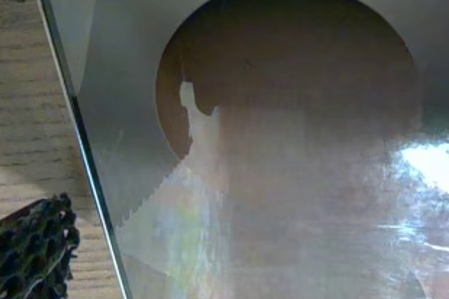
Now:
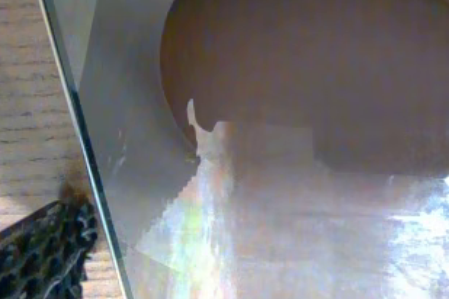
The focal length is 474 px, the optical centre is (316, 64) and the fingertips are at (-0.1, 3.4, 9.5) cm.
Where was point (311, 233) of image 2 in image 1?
[295, 240]
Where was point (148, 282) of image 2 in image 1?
[146, 287]
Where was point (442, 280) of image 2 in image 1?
[410, 281]
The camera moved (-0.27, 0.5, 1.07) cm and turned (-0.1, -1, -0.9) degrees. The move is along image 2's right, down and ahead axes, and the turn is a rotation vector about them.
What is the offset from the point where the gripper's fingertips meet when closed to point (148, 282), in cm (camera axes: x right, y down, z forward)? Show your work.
Match in image 1: (146, 287)
Lens distortion: small
Corrected for the turn = (146, 287) rotated by (0.1, 1, 0.9) degrees = (152, 282)
Parallax in x = 152 - 148 = 4 px, too small to triangulate
Depth by eye ≈ 9.4 cm
Right of the camera = (x - centre x) * depth / focal length = (148 - 316) * 9.4 / 474 = -3.3 cm
Down from the camera = (y - centre y) * depth / focal length = (282 - 64) * 9.4 / 474 = 4.3 cm
From the fingertips = (right, down, depth) - fingertips = (-3.3, 4.3, 9.4) - (-0.1, 3.4, 9.5) = (-3.2, 0.9, -0.1) cm
Is that point where the fingertips would close? maybe
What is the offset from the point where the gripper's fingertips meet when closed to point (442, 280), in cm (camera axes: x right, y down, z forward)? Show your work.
Match in image 1: (410, 281)
Lens distortion: small
Corrected for the turn = (410, 281) rotated by (0.1, 1, 0.9) degrees = (415, 282)
Parallax in x = 415 - 442 = -27 px
Pixels from centre = 415 - 316 = 99 px
Depth = (focal length * move right - pixels from centre * move ahead) / parallax = (474 * (-0.27) - 99 * 1.07) / (-27) = (-127.98 - 105.93) / (-27) = -233.91 / (-27) = 8.7 cm
Right of the camera = (x - centre x) * depth / focal length = (442 - 316) * 8.7 / 474 = 2.3 cm
Down from the camera = (y - centre y) * depth / focal length = (280 - 64) * 8.7 / 474 = 4.0 cm
From the fingertips = (right, down, depth) - fingertips = (2.3, 4.0, 8.7) - (-0.1, 3.4, 9.5) = (2.4, 0.6, -0.8) cm
Is that point where the fingertips would close? maybe
